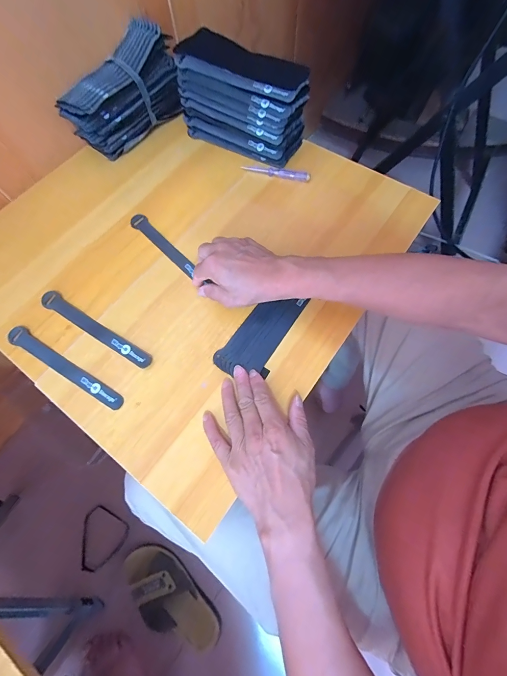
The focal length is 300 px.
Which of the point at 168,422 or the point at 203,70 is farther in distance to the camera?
the point at 203,70

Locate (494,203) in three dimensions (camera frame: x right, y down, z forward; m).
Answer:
(1.070, -0.596, 1.340)

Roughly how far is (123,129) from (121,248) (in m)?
0.216

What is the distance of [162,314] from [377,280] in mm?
286

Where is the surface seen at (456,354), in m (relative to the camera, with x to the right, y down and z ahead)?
(0.302, 0.025, 0.449)

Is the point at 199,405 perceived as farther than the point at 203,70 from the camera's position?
No

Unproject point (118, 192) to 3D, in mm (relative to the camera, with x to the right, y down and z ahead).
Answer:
(-239, -257, 532)

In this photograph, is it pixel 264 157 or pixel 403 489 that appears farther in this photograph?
pixel 264 157

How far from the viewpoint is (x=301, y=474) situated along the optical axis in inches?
12.47

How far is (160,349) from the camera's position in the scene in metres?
0.410

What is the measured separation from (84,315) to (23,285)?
0.110 meters

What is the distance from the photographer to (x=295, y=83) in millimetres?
476

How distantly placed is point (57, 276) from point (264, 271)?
1.071ft

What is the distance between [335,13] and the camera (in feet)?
3.587

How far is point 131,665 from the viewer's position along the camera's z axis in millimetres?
682

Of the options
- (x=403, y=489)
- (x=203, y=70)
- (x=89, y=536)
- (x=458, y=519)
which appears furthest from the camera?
(x=89, y=536)

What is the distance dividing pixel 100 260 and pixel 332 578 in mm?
537

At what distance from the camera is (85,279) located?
46.1 centimetres

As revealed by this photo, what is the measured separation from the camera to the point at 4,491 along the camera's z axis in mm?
855

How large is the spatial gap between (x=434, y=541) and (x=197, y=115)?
67.5 cm

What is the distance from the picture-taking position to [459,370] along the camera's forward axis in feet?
1.467

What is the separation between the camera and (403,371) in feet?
1.522

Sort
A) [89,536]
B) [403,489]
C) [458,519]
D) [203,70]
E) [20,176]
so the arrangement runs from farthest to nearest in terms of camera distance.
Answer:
1. [89,536]
2. [20,176]
3. [203,70]
4. [403,489]
5. [458,519]
